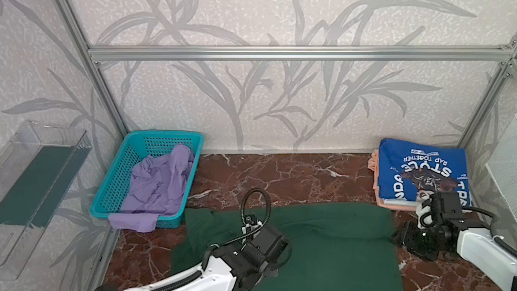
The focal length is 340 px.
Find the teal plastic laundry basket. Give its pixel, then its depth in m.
(111, 198), 1.039 m
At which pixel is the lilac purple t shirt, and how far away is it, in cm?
(158, 185), 112.2 cm
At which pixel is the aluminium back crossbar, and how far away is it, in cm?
(478, 54), 96.9 cm
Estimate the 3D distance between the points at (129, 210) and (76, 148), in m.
0.357
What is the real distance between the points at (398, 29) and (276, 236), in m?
0.685
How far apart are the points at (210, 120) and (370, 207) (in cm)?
61.3
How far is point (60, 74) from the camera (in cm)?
88.7
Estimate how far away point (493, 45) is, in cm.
97.0
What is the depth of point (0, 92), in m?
0.696
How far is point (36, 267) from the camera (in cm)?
79.4
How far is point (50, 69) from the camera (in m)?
0.850
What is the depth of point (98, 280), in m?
0.949
